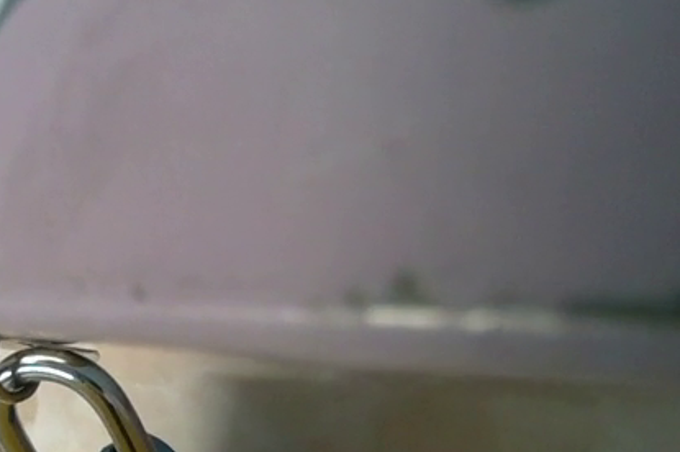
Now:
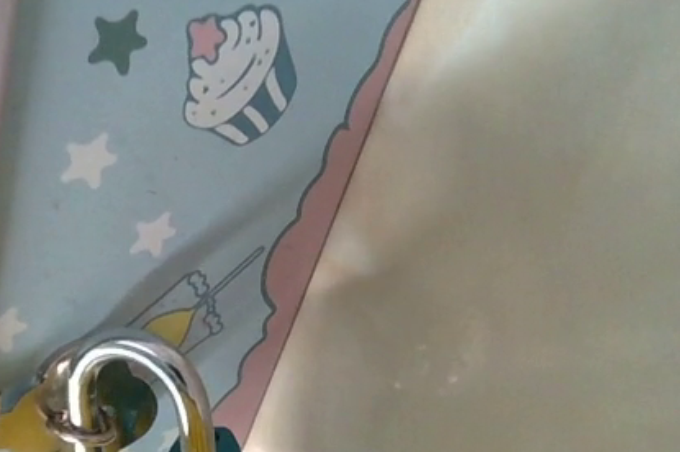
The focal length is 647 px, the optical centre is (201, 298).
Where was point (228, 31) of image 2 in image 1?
out of view
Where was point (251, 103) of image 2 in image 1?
out of view
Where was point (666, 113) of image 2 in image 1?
out of view
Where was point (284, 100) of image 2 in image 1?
out of view
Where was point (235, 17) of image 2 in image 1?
out of view
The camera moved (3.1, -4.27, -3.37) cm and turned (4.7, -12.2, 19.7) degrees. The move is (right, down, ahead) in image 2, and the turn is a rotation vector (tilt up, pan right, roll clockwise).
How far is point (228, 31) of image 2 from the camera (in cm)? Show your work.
Match in image 1: out of view, so can't triangulate
Depth ~ 7.3 cm
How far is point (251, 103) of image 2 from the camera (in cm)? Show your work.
Match in image 1: out of view, so can't triangulate
Depth ~ 8.0 cm
